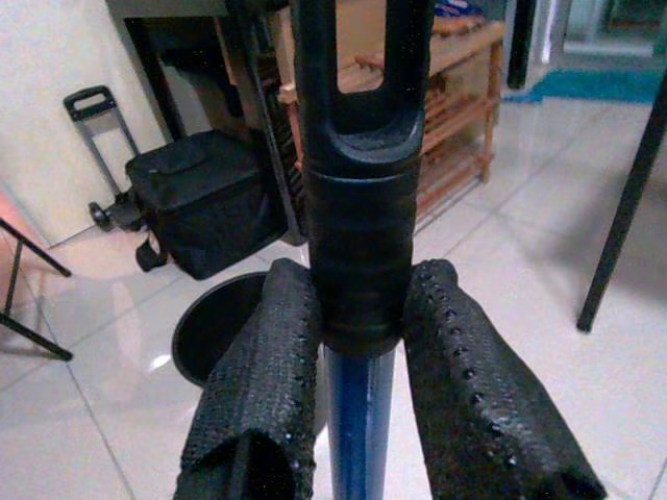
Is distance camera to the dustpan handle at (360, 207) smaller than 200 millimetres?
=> Yes
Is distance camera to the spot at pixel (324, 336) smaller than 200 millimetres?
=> Yes
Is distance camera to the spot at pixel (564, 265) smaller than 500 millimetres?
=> No
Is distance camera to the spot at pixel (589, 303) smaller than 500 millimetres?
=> No
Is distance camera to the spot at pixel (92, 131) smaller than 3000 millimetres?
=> Yes
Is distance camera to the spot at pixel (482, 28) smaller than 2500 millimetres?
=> Yes
